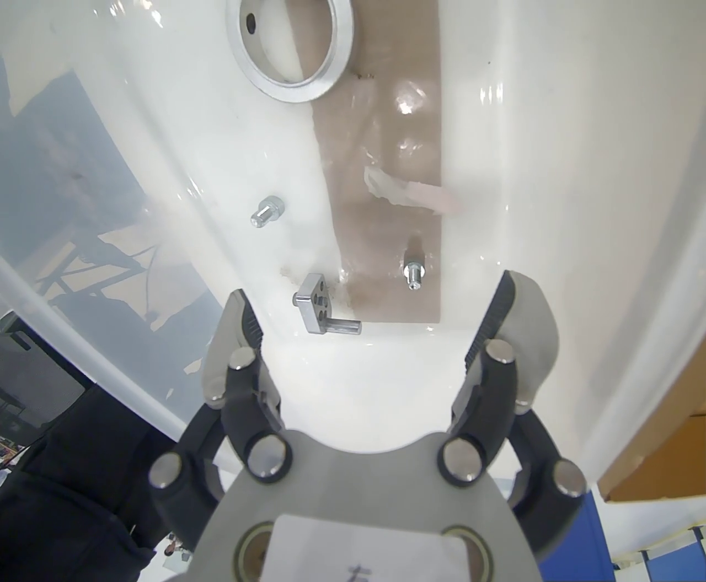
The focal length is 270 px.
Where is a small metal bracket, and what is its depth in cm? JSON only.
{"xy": [312, 300], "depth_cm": 15.9}
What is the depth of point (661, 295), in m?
0.136
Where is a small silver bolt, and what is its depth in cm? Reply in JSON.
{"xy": [271, 209], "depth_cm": 14.6}
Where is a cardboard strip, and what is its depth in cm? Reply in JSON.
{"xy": [381, 116], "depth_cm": 11.8}
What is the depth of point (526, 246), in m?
0.147
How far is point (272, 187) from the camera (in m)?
0.146
